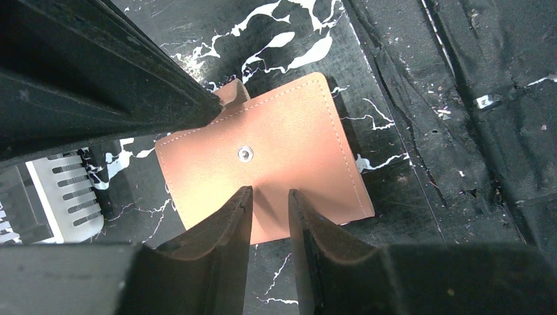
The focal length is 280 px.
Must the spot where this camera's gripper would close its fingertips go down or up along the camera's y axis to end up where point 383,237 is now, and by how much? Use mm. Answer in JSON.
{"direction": "down", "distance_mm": 24}

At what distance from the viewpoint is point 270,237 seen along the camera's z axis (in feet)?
0.521

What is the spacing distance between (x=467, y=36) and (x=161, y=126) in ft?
0.461

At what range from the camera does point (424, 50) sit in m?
0.138

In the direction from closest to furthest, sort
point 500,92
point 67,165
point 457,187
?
point 500,92 → point 457,187 → point 67,165

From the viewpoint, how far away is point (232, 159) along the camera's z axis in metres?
0.154

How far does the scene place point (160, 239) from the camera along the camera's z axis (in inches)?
8.09

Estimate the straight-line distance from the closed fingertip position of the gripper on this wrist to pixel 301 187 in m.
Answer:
0.018

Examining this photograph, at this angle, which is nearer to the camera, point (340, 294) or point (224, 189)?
point (340, 294)

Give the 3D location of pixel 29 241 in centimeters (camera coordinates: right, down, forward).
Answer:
(-20.1, 6.7, 23.1)

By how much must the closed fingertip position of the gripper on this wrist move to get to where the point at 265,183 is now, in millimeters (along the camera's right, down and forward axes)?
(-2, -5, 1)

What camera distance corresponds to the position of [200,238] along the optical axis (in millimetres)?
81

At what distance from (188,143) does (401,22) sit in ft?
0.416

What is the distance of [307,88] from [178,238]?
9.1 centimetres

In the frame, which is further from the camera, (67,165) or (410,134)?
(67,165)

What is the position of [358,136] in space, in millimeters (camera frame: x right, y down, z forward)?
(44, -12, 147)

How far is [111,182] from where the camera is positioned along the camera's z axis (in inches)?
8.32

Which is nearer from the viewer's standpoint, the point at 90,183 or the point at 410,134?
the point at 410,134

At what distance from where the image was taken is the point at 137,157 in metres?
0.199

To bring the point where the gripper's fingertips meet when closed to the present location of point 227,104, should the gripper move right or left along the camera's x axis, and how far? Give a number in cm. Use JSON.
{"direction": "left", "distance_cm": 2.2}

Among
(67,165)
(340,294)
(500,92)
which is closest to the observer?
(340,294)

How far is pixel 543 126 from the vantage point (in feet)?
0.409

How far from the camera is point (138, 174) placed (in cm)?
20.1

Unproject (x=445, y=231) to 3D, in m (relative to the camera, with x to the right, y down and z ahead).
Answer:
(0.095, 0.039, 0.154)

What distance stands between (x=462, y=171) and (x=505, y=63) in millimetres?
53

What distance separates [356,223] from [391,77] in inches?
3.12

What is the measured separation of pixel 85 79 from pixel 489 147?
17.0 centimetres
